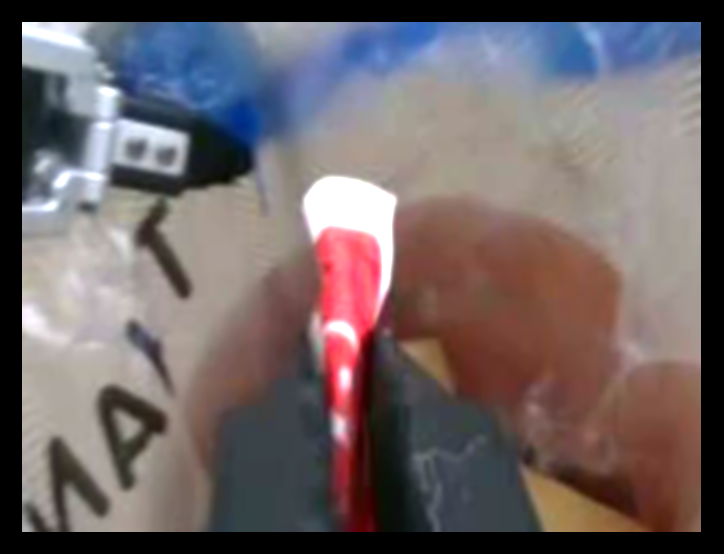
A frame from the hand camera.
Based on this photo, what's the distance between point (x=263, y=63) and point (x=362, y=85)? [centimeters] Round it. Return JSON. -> {"result_cm": 4}
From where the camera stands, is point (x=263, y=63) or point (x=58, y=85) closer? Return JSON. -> {"result": "point (x=58, y=85)"}
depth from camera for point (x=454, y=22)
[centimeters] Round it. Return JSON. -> {"result_cm": 27}
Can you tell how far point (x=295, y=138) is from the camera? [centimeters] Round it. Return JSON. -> {"result_cm": 29}
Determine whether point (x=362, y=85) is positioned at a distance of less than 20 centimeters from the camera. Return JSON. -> {"result": false}
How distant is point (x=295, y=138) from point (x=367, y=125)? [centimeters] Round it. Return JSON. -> {"result_cm": 3}
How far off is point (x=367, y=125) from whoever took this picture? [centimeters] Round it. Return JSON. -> {"result_cm": 30}
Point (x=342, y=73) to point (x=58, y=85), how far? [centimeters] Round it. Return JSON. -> {"result_cm": 10}
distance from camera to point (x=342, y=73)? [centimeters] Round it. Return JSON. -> {"result_cm": 28}
